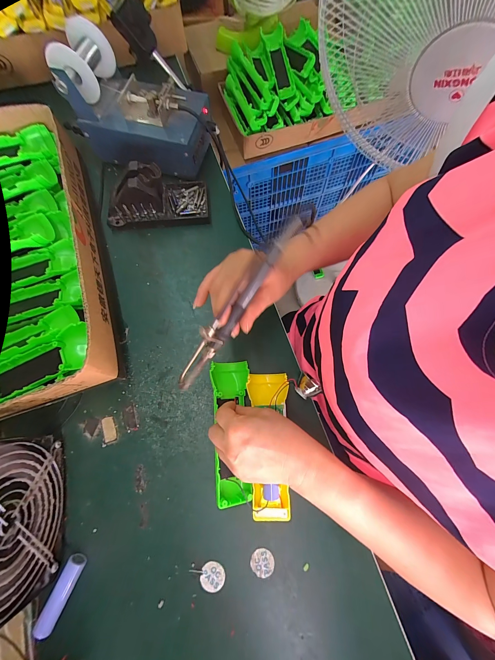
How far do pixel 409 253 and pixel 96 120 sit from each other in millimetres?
474

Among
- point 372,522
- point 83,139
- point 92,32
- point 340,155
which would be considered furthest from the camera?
point 340,155

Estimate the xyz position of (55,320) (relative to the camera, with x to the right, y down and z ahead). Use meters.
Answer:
(-0.244, -0.012, 0.321)

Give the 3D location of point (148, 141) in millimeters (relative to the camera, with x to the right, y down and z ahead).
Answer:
(-147, -280, 376)

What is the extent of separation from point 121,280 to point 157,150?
20.7 centimetres

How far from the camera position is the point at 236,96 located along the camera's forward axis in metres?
0.631

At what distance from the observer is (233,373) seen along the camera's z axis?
34.3cm

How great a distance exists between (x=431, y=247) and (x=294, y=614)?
384 mm

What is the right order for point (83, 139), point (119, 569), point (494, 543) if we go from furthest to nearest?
point (83, 139) > point (119, 569) > point (494, 543)

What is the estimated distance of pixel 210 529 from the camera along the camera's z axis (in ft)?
0.969

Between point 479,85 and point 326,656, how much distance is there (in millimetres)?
554

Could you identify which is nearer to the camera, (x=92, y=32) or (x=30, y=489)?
(x=30, y=489)

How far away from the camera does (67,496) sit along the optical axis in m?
0.303

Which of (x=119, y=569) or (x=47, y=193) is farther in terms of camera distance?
(x=47, y=193)

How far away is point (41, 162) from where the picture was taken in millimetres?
383

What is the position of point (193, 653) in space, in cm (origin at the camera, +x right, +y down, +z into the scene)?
(-5.6, 33.6, 26.2)

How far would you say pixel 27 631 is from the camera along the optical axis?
0.264m

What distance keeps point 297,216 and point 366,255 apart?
827mm

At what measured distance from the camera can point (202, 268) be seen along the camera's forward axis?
39.5cm

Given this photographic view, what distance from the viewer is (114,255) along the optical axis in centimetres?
39.5

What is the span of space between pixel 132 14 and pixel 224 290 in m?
0.410

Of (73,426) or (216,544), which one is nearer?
(216,544)

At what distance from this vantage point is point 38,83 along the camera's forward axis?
462 mm
